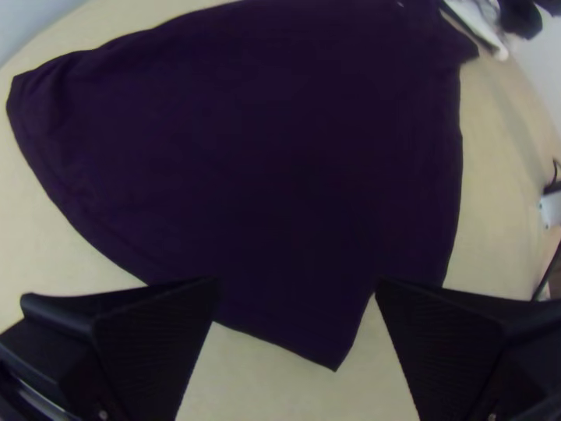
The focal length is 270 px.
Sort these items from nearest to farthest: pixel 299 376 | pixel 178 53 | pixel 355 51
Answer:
pixel 299 376 < pixel 178 53 < pixel 355 51

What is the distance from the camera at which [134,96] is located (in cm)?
21.9

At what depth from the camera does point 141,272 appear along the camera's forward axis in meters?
0.195

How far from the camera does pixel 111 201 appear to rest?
0.196 m

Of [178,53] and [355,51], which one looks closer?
[178,53]

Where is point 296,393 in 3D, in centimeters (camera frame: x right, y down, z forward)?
(1.2, 16.2, 19.9)

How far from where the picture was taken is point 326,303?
0.700ft

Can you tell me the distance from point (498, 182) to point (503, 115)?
0.145 m

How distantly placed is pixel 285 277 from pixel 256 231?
0.043 meters

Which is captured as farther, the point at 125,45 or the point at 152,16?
the point at 152,16

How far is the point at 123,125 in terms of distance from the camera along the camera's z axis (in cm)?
21.1

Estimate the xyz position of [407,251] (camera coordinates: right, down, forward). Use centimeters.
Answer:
(11.9, 3.8, 22.9)

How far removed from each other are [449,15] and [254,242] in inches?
22.20

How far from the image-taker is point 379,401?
20.5cm

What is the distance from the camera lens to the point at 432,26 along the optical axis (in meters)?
0.316

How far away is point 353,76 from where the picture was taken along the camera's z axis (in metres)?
0.257

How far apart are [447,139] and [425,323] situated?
0.872ft
